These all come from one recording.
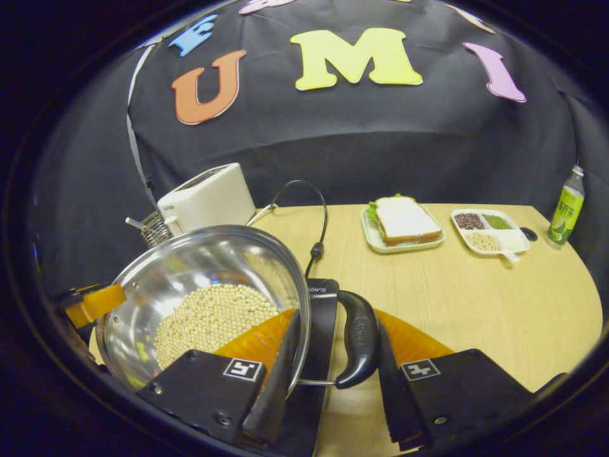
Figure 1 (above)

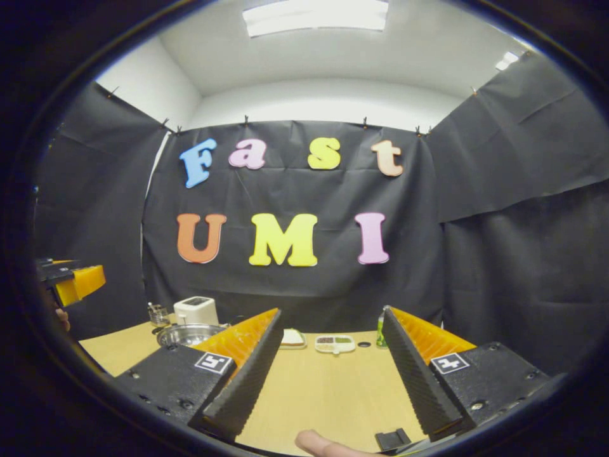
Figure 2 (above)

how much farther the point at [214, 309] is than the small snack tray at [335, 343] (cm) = 15.5
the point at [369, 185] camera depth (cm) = 112.6
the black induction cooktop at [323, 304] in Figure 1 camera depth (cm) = 20.1
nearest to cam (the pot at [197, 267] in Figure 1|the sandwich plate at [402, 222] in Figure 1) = pot
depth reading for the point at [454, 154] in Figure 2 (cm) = 89.6
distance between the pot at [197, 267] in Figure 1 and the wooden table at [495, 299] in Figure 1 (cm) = 43.2
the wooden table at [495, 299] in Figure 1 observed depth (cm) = 17.8
